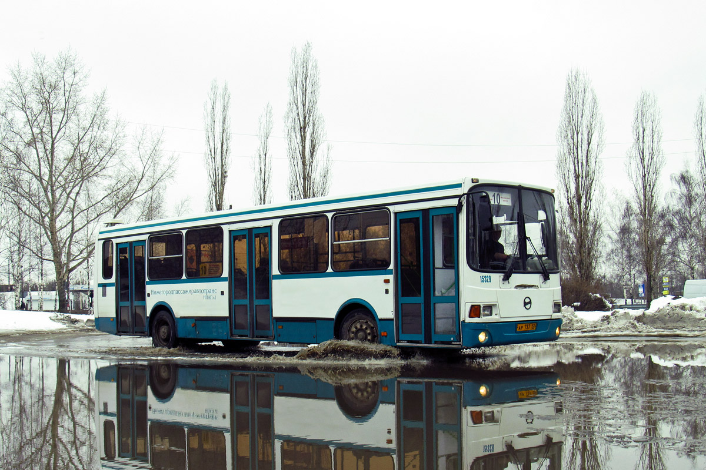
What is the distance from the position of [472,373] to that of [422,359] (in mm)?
2176

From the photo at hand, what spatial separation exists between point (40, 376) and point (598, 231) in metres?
27.8

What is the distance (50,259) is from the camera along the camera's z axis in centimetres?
3878

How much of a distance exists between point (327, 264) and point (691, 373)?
21.9ft

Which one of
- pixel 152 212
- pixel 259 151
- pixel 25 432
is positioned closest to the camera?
pixel 25 432

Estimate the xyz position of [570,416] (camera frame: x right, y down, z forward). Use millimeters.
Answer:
(2169, 1812, 7070)

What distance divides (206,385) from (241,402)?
191 centimetres

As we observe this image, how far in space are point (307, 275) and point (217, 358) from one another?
9.57 feet

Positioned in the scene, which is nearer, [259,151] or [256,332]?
[256,332]

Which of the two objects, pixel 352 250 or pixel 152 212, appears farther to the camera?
pixel 152 212

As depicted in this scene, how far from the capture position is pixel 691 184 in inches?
2891

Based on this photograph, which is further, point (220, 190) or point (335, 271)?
point (220, 190)

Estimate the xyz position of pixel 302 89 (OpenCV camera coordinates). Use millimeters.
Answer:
(-2522, -7329, 35625)

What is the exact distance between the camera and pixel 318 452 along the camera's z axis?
6.01m

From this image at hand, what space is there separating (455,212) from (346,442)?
6.29 meters

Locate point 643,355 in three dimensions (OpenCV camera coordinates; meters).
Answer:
(5.32, 2.20, 13.02)

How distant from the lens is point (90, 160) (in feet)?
129

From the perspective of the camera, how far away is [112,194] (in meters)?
40.1

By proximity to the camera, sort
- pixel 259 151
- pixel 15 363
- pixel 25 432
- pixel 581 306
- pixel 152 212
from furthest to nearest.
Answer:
pixel 152 212 → pixel 259 151 → pixel 581 306 → pixel 15 363 → pixel 25 432

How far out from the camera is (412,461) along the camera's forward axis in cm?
568

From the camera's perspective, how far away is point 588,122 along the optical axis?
116ft

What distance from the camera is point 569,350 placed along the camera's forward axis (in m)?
14.5

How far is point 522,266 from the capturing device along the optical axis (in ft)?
40.0
